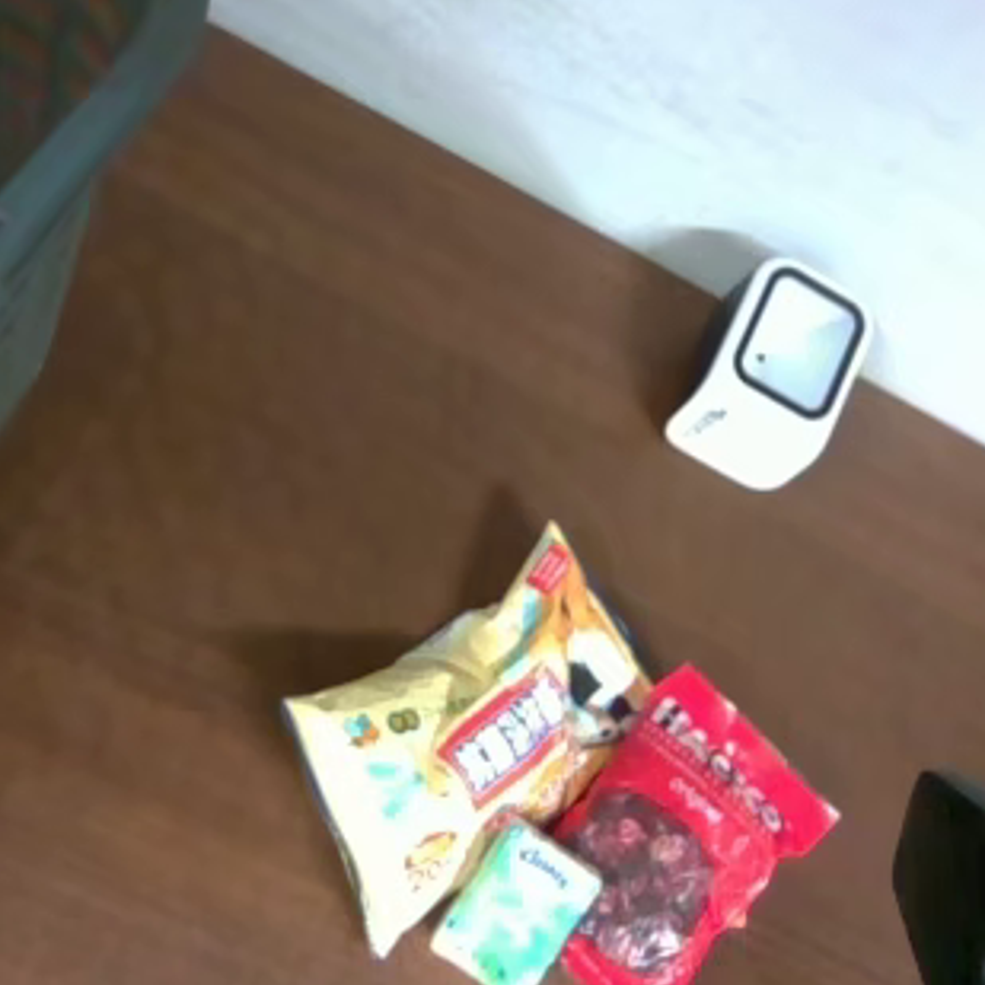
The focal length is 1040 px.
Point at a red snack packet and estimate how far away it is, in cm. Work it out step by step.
Pixel: (696, 808)
Endpoints: (570, 969), (760, 737)
Size in pixels = sqrt((760 - 570)^2 + (969 - 737)^2) = 300 px
Physical size: about 15.8 cm
Distance from the camera = focal length * physical size / size in pixels = 1040 * 15.8 / 300 = 54.8 cm
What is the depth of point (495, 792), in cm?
52.3
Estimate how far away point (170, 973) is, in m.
0.483
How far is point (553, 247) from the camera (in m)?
0.723
